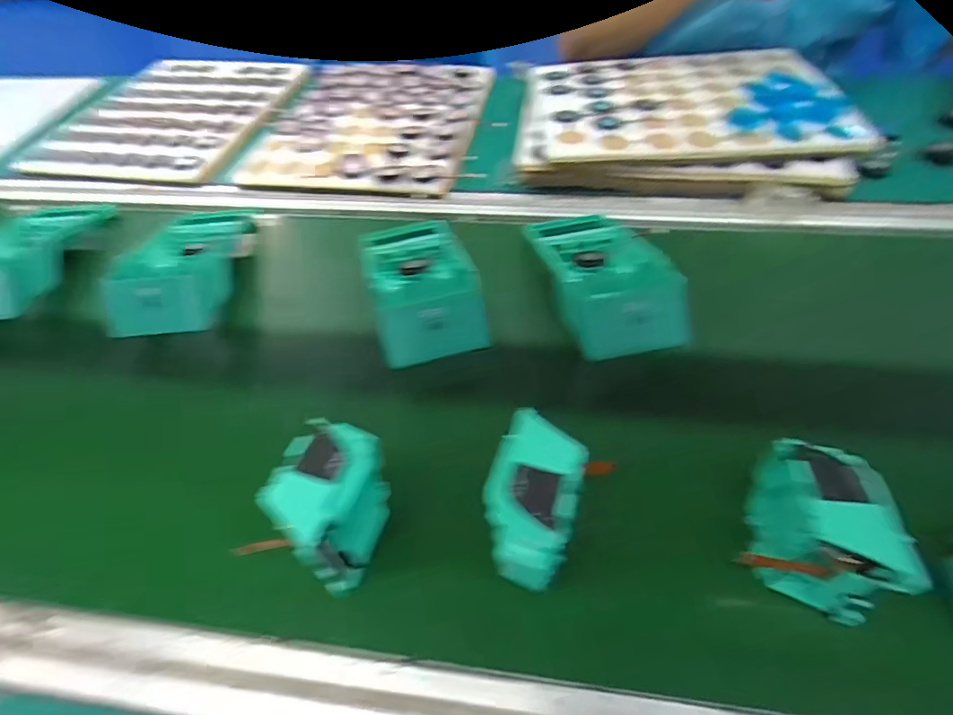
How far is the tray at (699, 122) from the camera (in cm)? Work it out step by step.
Endpoints: (516, 136), (884, 141)
Physical size ≈ 41.7 cm
Apparent size = sqrt((884 - 516)^2 + (141 - 136)^2) = 368 px
Focal length ≈ 530 px
Depth = focal length * physical size / apparent size = 530 * 41.7 / 368 = 60.1 cm
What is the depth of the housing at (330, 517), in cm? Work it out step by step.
Endpoints: (377, 436), (296, 558)
Physical size ≈ 8.7 cm
Apparent size = sqrt((377 - 296)^2 + (558 - 436)^2) = 146 px
Depth = focal length * physical size / apparent size = 530 * 8.7 / 146 = 31.6 cm
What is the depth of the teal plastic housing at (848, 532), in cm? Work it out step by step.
Endpoints: (741, 557), (921, 557)
Physical size ≈ 9.9 cm
Apparent size = 921 - 741 = 180 px
Depth = focal length * physical size / apparent size = 530 * 9.9 / 180 = 29.1 cm
